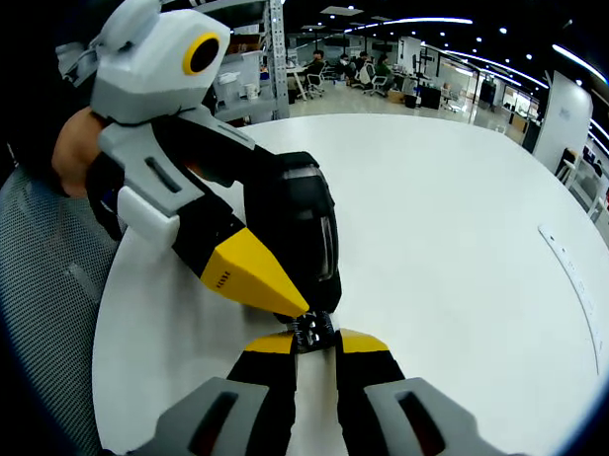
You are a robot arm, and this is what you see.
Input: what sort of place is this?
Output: it looks like a large open office or lab with desks and chairs in the background.
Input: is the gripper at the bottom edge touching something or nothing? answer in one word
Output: something
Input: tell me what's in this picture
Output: two grippers with yellow tips meet at a small dark object beside a larger black item on a white table, with people working at desks in the background.
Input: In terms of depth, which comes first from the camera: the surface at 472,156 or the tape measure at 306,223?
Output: The tape measure at 306,223.
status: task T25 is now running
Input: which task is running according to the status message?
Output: the task running is T25.
